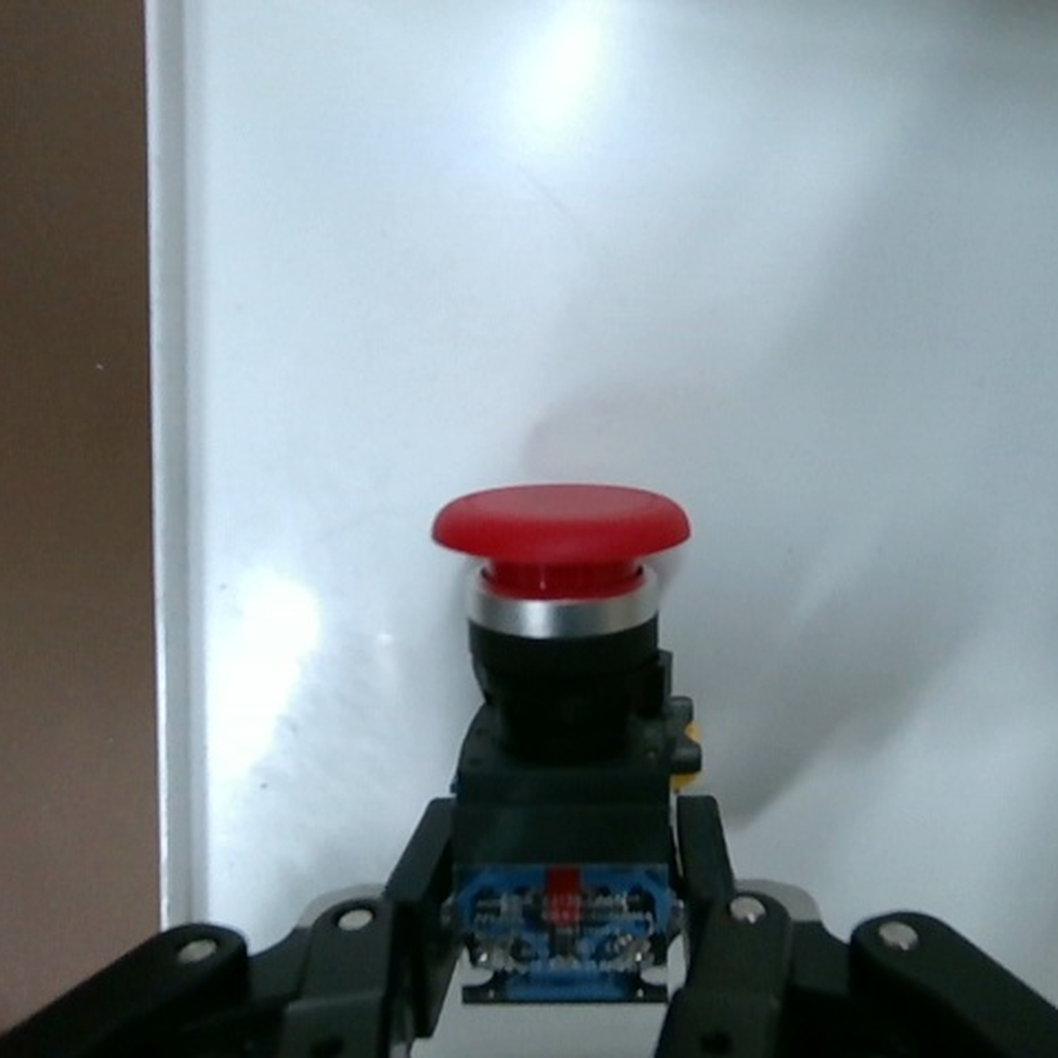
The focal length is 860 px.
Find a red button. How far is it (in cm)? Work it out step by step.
Position in the image: (552, 541)
Edges: (439, 542), (679, 542)
Size in the image = 679 - 439 = 240 px
Actual size ≈ 3.7 cm
Depth = focal length · actual size / size in the image = 860 · 3.7 / 240 = 13.3 cm
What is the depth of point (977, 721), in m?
0.174
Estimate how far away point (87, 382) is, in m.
0.303
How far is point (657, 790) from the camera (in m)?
0.128
